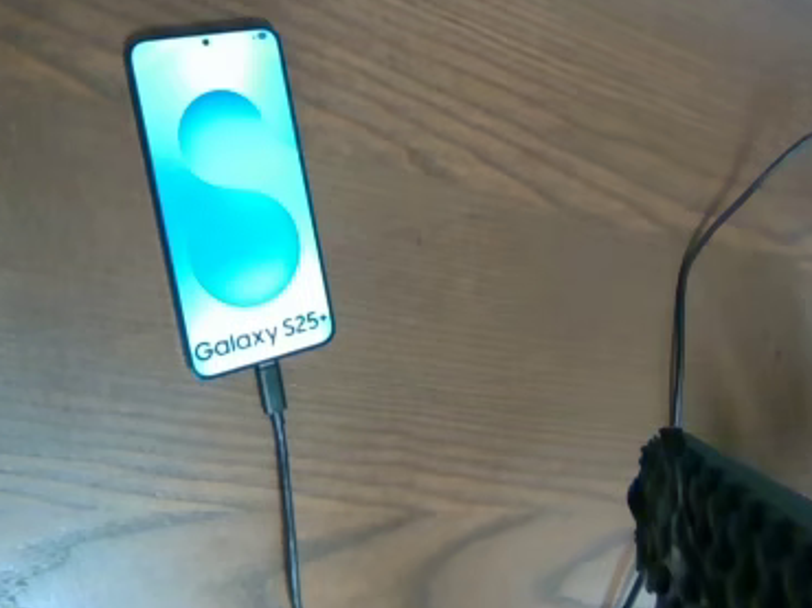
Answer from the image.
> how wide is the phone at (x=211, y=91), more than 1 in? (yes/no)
yes
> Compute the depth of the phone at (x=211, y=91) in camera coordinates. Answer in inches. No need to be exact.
About 13 in.
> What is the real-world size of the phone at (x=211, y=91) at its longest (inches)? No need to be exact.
It's 6 in long.
